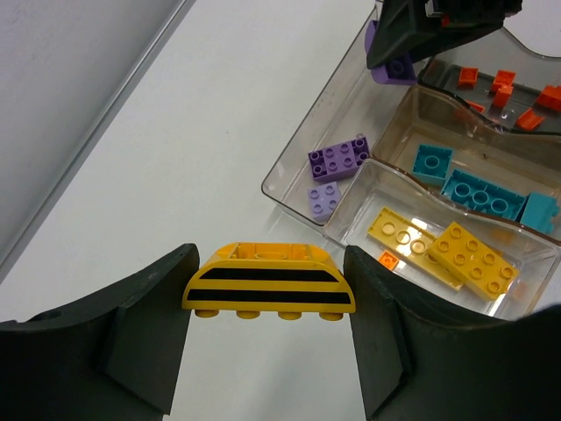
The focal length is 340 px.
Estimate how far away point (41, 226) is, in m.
0.482
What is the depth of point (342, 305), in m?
0.124
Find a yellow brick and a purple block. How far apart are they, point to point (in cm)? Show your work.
Yellow brick: at (487, 275), depth ~ 27.7 cm
Purple block: at (336, 162), depth ~ 35.4 cm
Offset in the image plane ~ 15.3 cm
Depth offset = 35.4 - 27.7 = 7.7 cm
Straight-line distance = sqrt(offset in the image plane**2 + depth offset**2) = sqrt(15.3**2 + 7.7**2) = 17.1 cm
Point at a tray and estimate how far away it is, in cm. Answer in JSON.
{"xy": [380, 186], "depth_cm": 34.1}
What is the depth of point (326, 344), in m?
0.331
